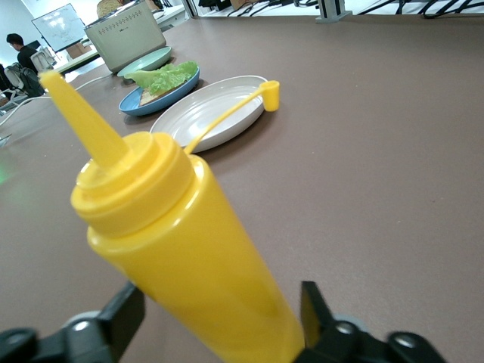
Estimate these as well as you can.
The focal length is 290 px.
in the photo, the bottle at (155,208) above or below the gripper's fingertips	above
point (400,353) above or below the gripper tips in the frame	below
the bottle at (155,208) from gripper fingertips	4 in
